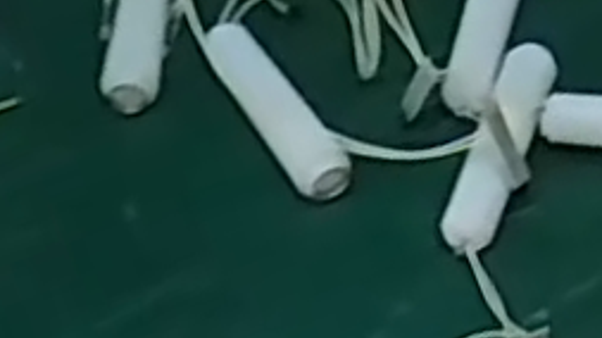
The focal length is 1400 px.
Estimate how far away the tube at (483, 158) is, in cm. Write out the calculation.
Edge pixels: (544, 46), (461, 256)
Real size ≈ 7.9 cm
Apparent size = √((544 − 461)² + (256 − 46)²) = 226 px
Depth = focal length × real size / apparent size = 1400 × 7.9 / 226 = 48.9 cm
